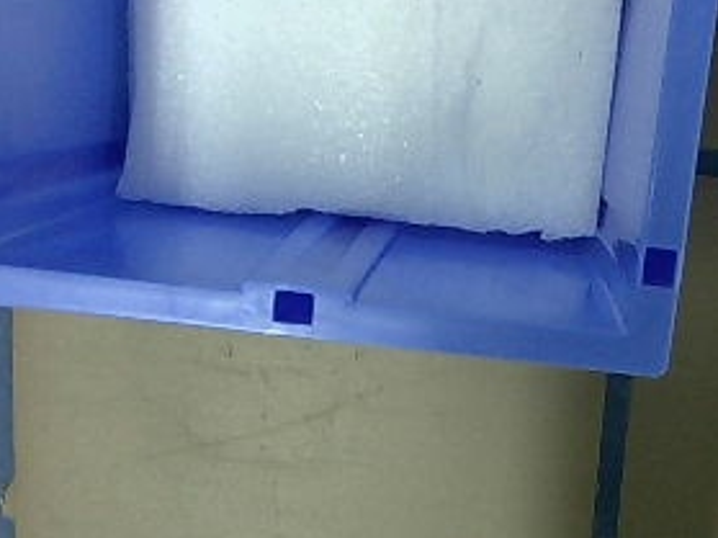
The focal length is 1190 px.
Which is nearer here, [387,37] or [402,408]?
[387,37]

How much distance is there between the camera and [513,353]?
1.029 ft

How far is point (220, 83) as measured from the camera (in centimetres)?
41.7

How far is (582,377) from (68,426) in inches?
7.93

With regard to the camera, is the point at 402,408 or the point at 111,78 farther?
the point at 402,408

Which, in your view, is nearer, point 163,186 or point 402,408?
point 163,186

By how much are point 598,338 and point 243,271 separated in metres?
0.104

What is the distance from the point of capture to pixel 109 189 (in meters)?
0.424

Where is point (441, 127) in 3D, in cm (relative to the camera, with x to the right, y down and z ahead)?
(2.8, -4.8, 41.1)

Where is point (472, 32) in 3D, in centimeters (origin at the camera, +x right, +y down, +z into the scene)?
(3.8, -8.0, 40.5)

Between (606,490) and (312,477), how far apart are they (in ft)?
0.380

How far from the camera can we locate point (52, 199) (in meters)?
0.383

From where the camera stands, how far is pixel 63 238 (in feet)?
1.199

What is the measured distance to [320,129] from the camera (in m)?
0.416

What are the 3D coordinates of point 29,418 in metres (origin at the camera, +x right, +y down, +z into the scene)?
(-0.127, 0.059, 0.480)

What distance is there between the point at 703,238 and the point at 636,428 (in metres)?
0.079

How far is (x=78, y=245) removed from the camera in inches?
14.23

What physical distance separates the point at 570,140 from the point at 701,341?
10.0 cm

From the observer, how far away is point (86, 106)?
40.4 centimetres

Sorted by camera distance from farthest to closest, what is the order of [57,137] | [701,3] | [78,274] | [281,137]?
[281,137], [57,137], [78,274], [701,3]

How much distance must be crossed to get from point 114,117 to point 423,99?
0.349ft

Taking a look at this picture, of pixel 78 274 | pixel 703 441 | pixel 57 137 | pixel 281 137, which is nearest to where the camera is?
pixel 78 274

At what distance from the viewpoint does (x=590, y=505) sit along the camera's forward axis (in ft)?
1.515
